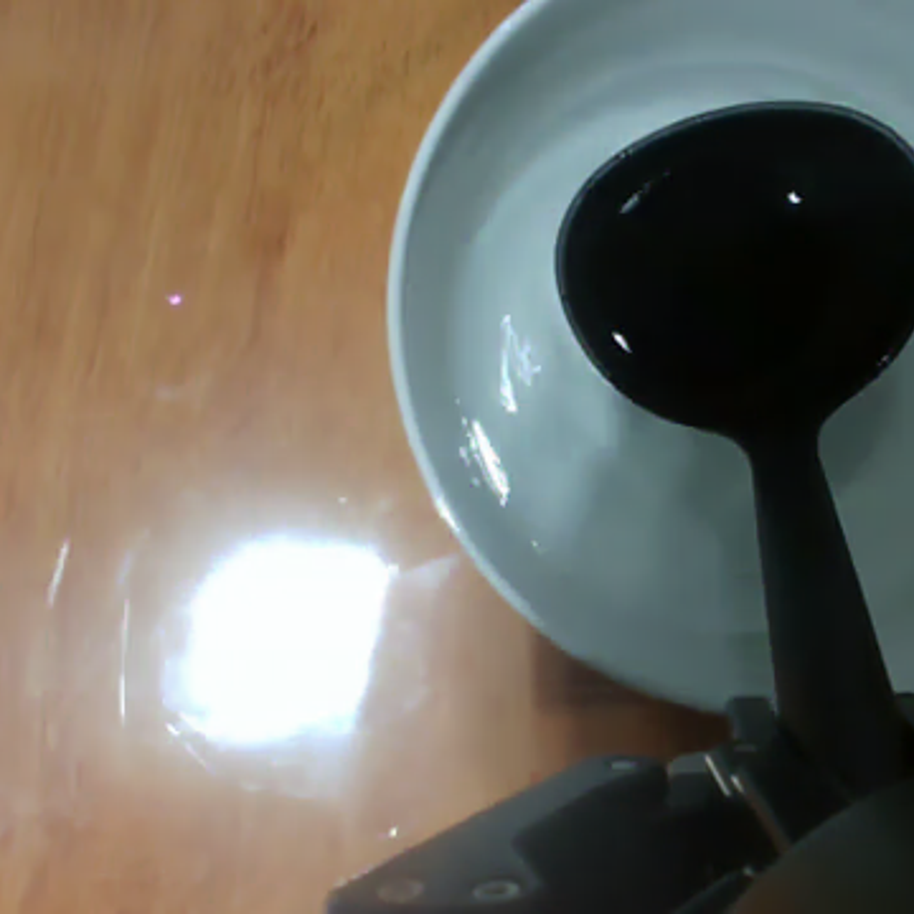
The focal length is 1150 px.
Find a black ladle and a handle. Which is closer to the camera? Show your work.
Black ladle: pixel (750, 232), depth ≈ 23.3 cm
Handle: pixel (834, 694), depth ≈ 15.6 cm
Comparison: 15.6 < 23.3
Closer: handle
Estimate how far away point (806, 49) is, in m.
0.298
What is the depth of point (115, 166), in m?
0.314
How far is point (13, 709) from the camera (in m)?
0.301
